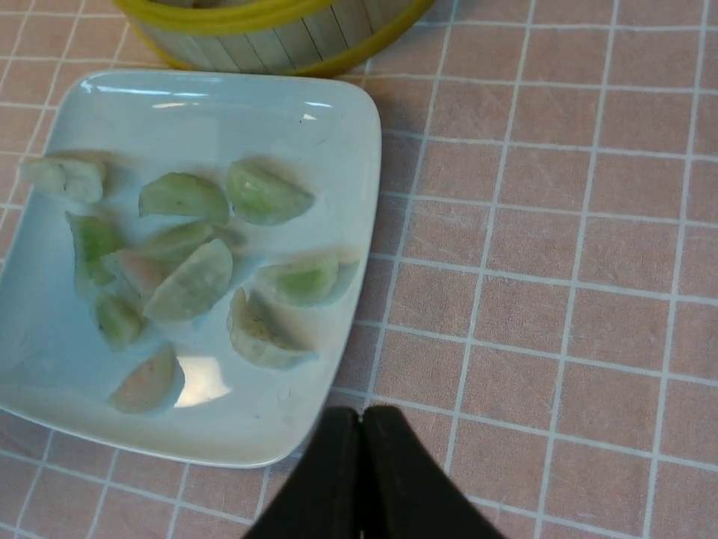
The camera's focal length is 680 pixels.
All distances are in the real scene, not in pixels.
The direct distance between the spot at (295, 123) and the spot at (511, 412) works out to 0.22 metres.
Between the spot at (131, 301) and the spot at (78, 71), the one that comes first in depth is the spot at (131, 301).
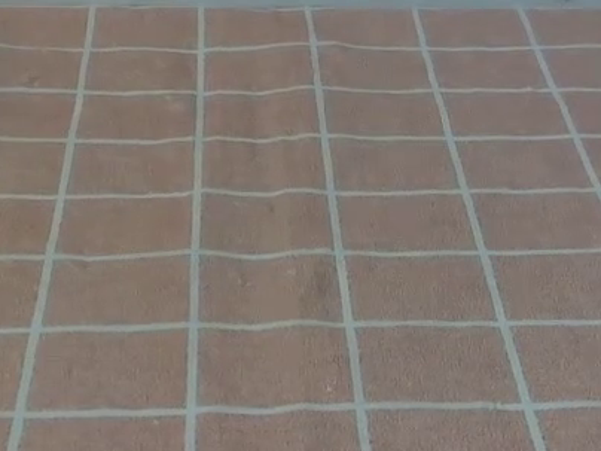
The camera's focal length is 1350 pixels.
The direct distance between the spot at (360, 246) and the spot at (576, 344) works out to 0.08 metres.
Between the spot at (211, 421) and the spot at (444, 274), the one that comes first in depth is the spot at (211, 421).
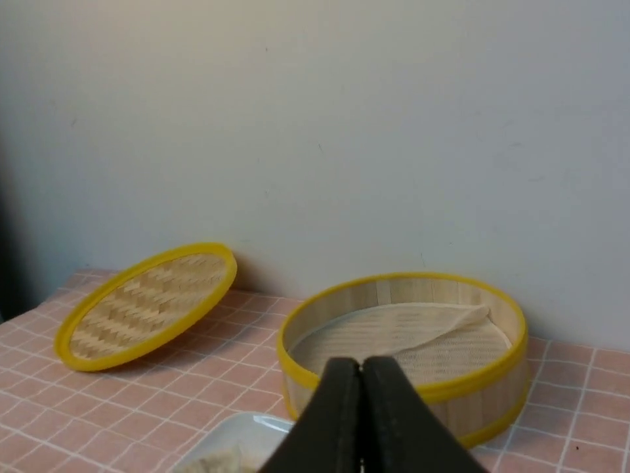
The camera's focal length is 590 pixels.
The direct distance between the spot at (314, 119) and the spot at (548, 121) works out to 0.29 metres.
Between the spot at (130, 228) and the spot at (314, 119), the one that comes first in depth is the spot at (314, 119).
